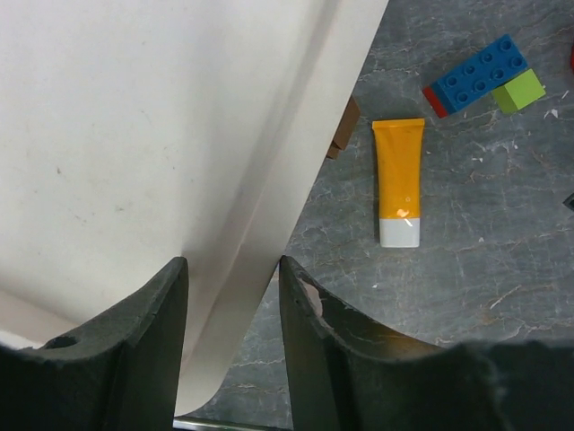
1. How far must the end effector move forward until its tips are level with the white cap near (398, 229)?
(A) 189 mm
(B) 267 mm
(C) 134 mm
C
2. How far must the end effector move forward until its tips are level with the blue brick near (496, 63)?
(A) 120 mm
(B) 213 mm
B
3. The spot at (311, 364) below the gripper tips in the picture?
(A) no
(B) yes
B
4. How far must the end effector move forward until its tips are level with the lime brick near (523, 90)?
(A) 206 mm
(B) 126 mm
A
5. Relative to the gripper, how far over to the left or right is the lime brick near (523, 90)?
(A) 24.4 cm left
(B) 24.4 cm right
B
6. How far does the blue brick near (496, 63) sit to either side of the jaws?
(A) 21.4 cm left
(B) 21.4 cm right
B
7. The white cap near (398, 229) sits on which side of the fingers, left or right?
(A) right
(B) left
A
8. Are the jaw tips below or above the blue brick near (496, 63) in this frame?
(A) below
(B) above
A
